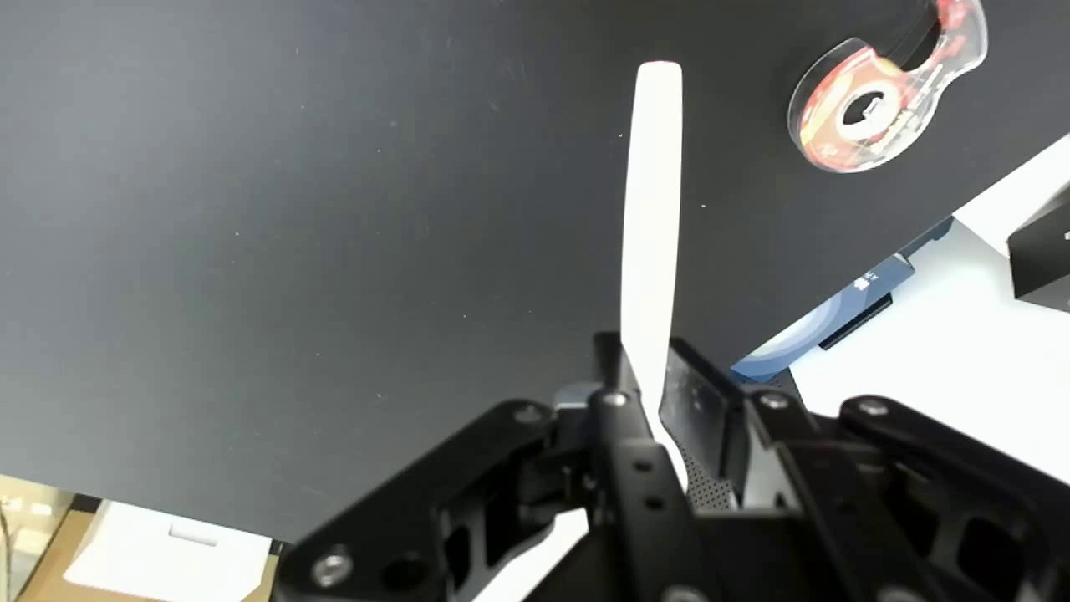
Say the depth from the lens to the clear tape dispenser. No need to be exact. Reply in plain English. I'd say 0.30 m.
